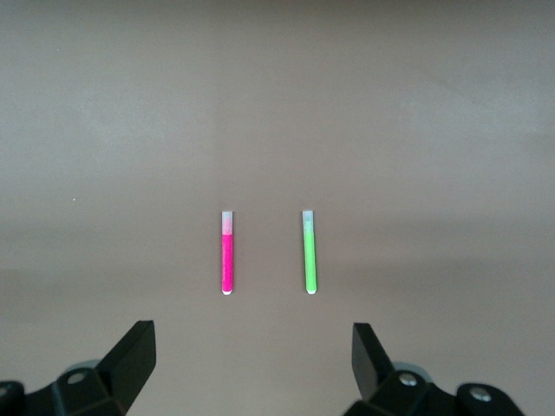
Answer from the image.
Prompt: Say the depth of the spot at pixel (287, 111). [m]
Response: 0.501 metres

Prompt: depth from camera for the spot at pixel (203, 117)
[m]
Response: 0.503 metres

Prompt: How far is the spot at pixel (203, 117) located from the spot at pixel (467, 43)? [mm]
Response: 404 millimetres

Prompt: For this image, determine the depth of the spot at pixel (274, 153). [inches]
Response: 20.1 inches

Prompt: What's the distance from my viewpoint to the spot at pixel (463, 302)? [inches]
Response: 21.2 inches

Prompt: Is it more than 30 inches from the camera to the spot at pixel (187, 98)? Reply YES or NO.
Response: NO

